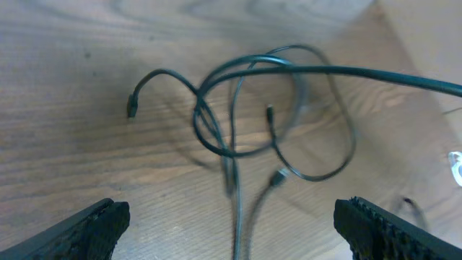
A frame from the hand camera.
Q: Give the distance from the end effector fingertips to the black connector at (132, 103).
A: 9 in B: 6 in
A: A: 9 in
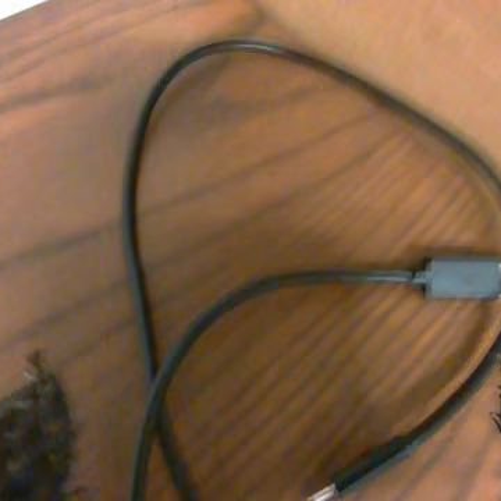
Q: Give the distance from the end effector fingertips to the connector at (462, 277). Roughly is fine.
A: 4 in
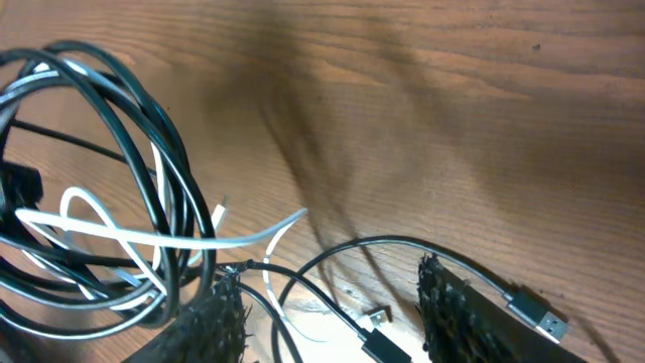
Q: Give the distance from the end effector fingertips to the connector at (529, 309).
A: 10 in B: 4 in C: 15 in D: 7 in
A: D: 7 in
